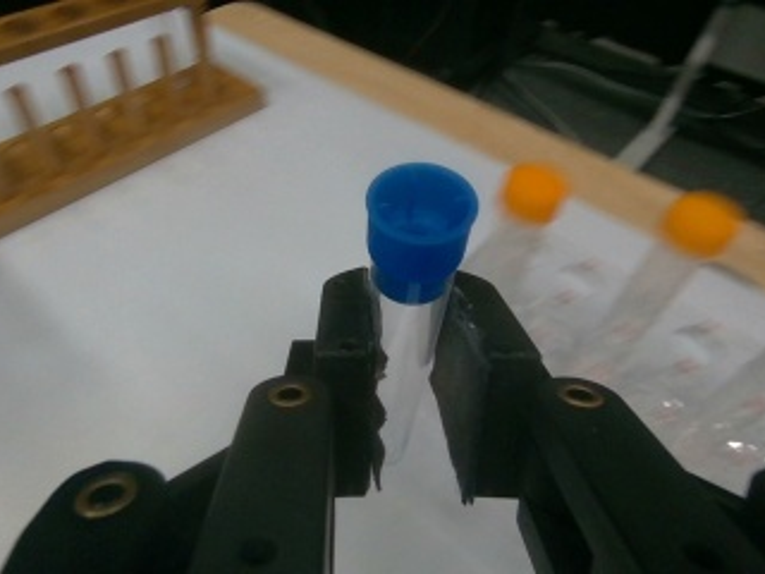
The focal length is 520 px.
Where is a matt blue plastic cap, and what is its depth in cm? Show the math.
Position in the image: (421, 197)
Opposite edges: (369, 233), (467, 233)
Span in the image = 467 - 369 = 98 px
Actual span ≈ 1.2 cm
Distance from the camera = focal length × actual span / span in the image = 520 × 1.2 / 98 = 6.4 cm
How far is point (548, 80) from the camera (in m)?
1.751
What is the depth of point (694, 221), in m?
0.163
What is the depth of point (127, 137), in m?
0.347
